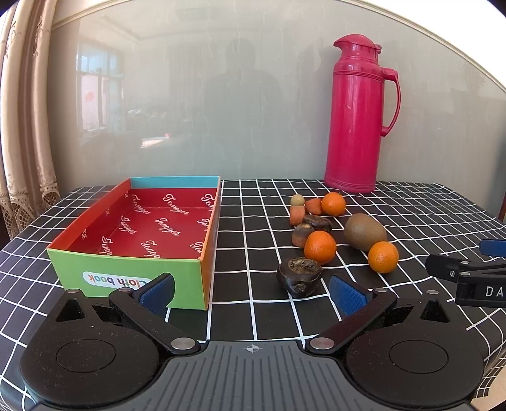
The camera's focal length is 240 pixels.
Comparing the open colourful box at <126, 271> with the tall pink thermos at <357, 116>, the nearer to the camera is the open colourful box.
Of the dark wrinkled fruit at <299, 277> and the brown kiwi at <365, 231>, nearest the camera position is the dark wrinkled fruit.
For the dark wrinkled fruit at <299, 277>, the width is 0.043 m.
